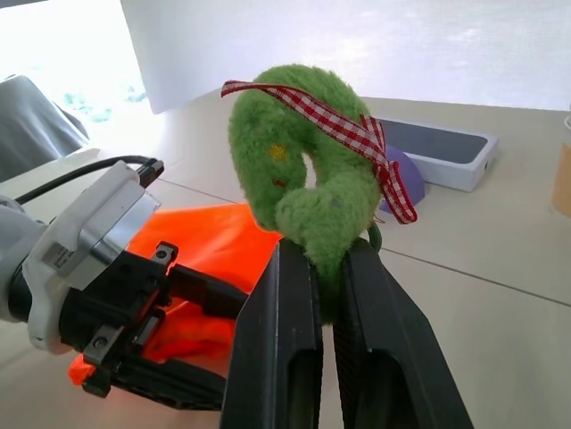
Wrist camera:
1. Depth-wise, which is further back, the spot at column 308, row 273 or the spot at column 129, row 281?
The spot at column 129, row 281
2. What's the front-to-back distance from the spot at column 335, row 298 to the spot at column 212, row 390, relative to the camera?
Around 87mm
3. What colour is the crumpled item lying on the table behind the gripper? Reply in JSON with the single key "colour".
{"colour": "orange"}
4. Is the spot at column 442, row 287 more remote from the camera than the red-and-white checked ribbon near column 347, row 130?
Yes
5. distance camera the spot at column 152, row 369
Around 170mm
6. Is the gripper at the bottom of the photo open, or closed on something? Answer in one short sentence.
The gripper is closed on a fuzzy toy.
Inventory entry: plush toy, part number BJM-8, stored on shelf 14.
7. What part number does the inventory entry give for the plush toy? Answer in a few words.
BJM-8
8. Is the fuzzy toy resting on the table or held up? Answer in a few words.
Held up by the gripper
